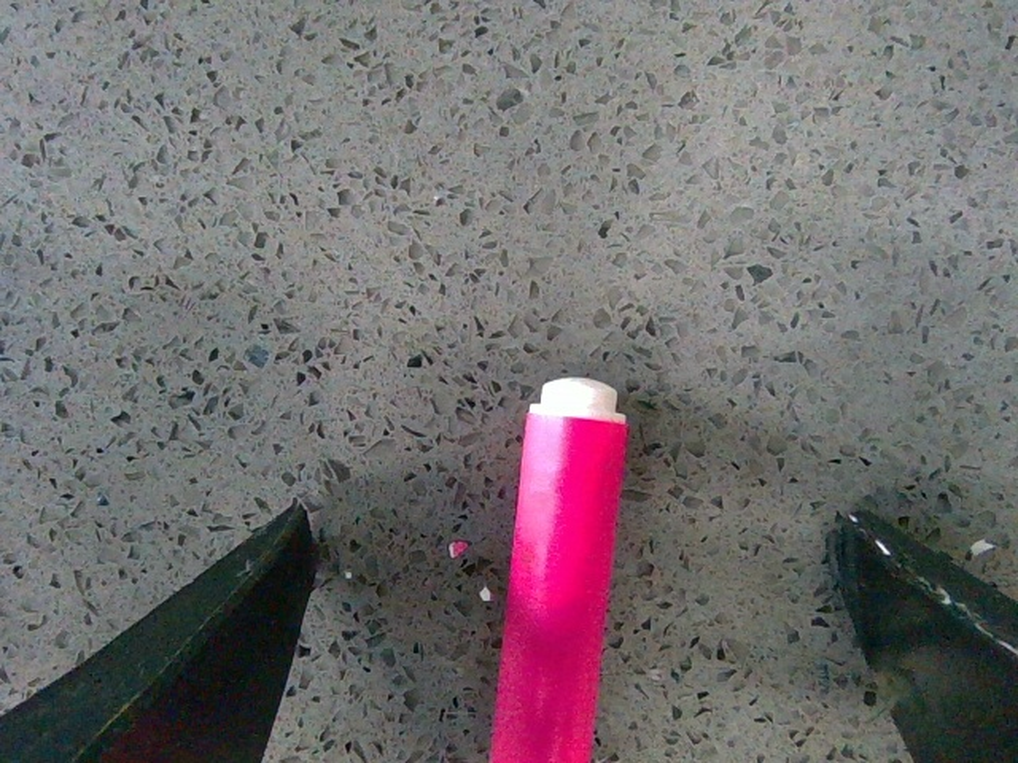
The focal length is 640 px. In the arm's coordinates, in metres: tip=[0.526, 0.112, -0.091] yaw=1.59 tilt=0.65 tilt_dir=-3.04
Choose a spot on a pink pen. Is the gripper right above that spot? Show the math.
Pink pen: pixel (560, 590)
Spot straight below the gripper: (559, 531)
Offset right in the picture ≈ 0.000 m
Offset up in the picture ≈ -0.007 m
Picture right, in the arm's axes = (cos(yaw), sin(yaw)) = (cos(1.59), sin(1.59)) = (-0.019, 1.000)
Picture up, in the arm's axes = (-sin(yaw), cos(yaw)) = (-1.000, -0.019)
Move = offset right × picture right + offset up × picture up = 0.000 × (-0.019, 1.000) + (-0.007) × (-1.000, -0.019) = (0.007, 0.000) m
Goal = tip + move = (0.526, 0.112) + (0.007, 0.000) = (0.533, 0.112) m
Length of the move = √(0.007² + 0.000²) = 0.007 m
Lined up (within 0.02 m)? 0.007 < 0.02, so yes
